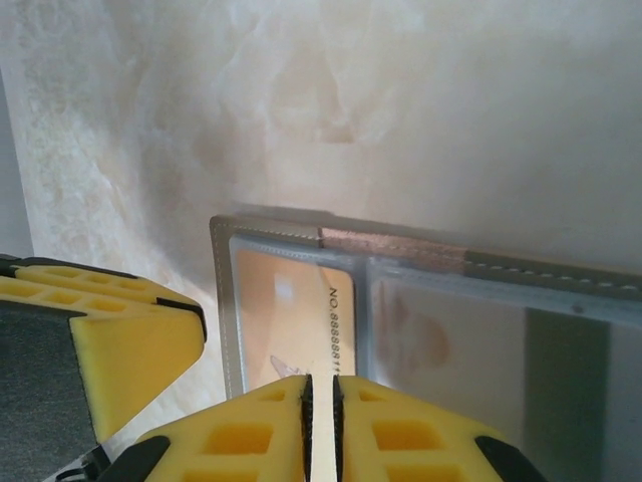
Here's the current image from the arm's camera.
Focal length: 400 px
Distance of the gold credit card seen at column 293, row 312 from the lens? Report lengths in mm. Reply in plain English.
It's 130 millimeters away.
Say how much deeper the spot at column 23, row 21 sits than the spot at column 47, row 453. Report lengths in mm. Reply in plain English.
Estimated 209 millimeters.
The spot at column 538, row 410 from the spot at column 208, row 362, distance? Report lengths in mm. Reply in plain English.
approx 152 millimeters
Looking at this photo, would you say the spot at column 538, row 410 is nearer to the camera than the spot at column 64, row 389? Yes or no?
Yes
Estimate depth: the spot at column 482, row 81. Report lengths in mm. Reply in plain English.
79 millimeters from the camera.
